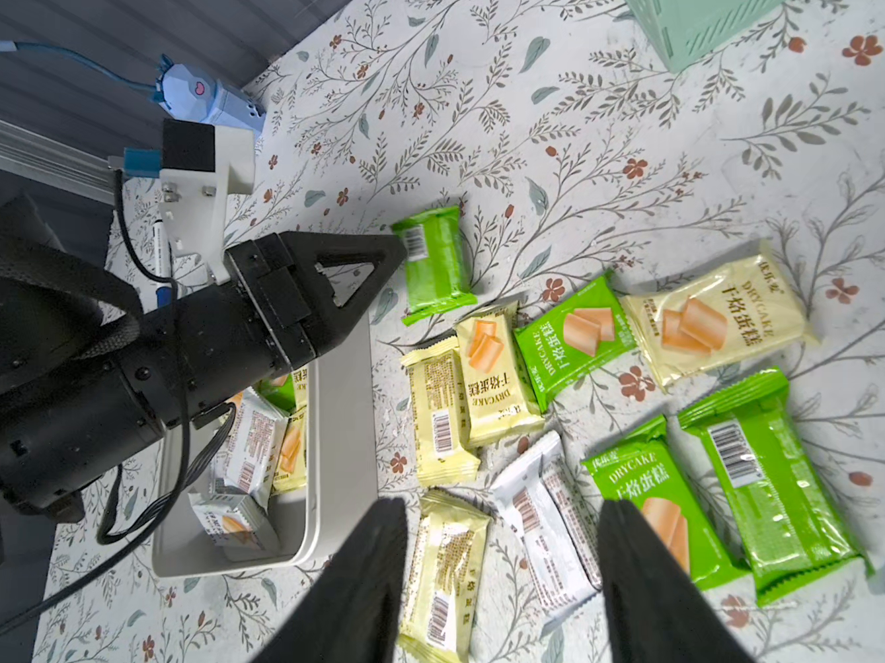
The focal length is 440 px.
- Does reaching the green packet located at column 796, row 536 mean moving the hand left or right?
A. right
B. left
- A
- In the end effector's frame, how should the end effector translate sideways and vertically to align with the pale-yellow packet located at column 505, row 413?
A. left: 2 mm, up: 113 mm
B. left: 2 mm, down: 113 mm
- B
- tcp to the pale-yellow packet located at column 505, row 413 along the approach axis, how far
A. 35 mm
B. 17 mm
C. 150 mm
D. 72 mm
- C
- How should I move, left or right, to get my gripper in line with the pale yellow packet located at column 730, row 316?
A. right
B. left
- A
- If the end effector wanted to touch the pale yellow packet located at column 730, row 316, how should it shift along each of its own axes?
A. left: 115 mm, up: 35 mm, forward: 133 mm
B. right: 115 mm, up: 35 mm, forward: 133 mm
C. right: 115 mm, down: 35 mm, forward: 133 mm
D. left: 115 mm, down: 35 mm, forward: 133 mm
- C
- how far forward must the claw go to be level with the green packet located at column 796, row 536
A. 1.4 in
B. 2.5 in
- B
